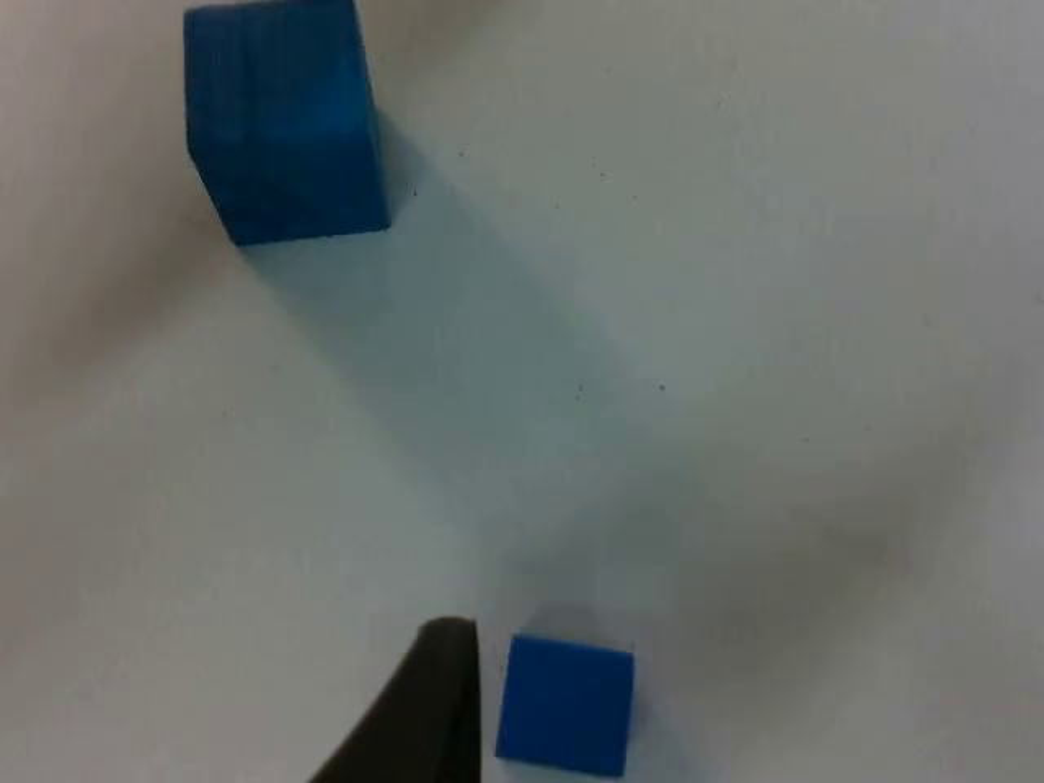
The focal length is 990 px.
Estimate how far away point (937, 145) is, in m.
0.333
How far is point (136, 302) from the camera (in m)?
0.309
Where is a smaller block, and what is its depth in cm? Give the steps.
Pixel: (563, 703)
Edge pixels: (505, 696), (629, 716)
Size in the image = sqrt((629 - 505)^2 + (716 - 696)^2) = 126 px
Physical size: about 2.9 cm
Depth = focal length * physical size / size in the image = 990 * 2.9 / 126 = 22.8 cm
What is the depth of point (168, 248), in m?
0.317
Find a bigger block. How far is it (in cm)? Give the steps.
Pixel: (286, 123)
Edge pixels: (186, 131), (375, 108)
Size in the image = sqrt((375 - 186)^2 + (131 - 108)^2) = 190 px
Physical size: about 5.3 cm
Depth = focal length * physical size / size in the image = 990 * 5.3 / 190 = 27.6 cm
